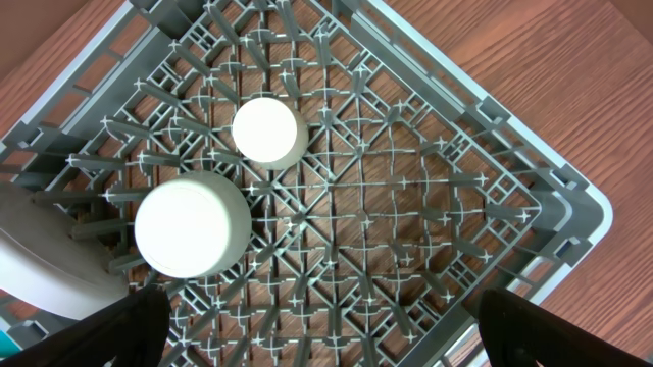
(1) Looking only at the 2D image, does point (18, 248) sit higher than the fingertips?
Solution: Yes
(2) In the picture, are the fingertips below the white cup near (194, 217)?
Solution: Yes
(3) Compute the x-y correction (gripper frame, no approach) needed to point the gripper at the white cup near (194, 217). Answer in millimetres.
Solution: Left: 130 mm, down: 97 mm
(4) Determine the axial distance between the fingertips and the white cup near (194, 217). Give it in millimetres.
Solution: 211 mm
